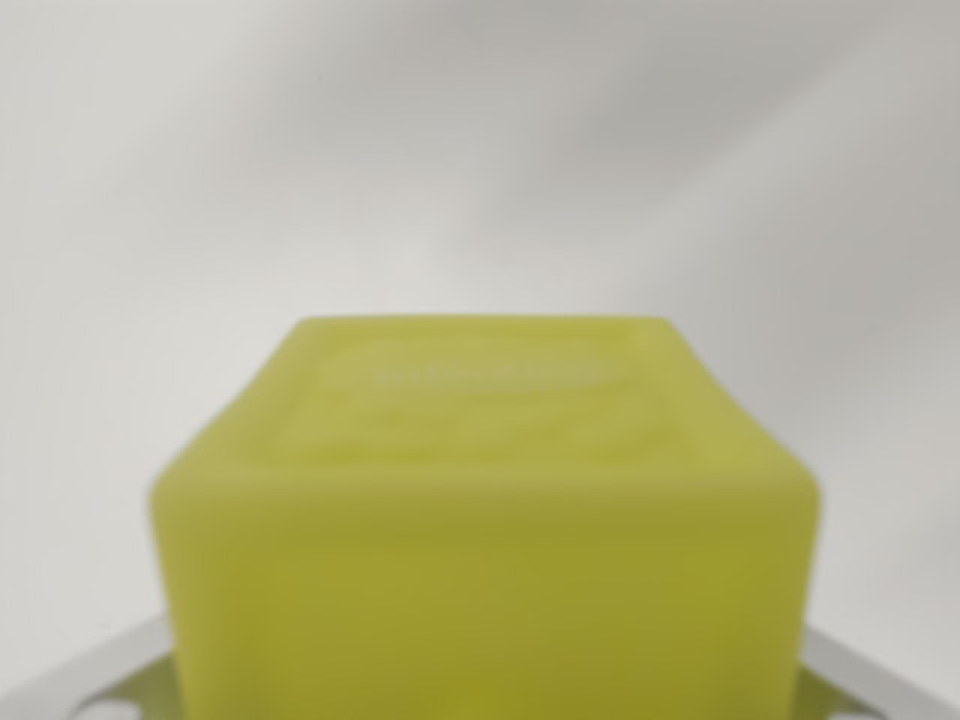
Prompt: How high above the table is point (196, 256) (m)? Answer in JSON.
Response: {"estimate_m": 0.000}

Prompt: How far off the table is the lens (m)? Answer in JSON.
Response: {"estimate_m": 0.277}

